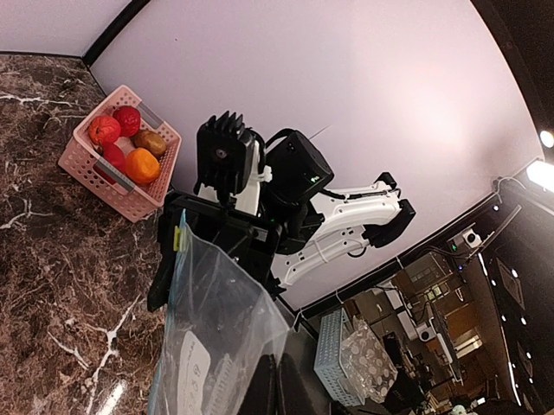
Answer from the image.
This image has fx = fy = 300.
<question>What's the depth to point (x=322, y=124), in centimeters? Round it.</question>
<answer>70 cm or so.</answer>
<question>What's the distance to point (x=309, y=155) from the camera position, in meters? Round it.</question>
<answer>Estimated at 0.27 m.</answer>
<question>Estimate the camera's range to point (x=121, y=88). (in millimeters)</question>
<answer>About 598 mm.</answer>
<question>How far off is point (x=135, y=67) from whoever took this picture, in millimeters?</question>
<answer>710 mm from the camera.</answer>
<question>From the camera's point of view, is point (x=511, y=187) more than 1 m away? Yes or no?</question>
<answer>No</answer>
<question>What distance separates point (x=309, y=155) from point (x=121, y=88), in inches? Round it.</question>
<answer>Around 22 in.</answer>
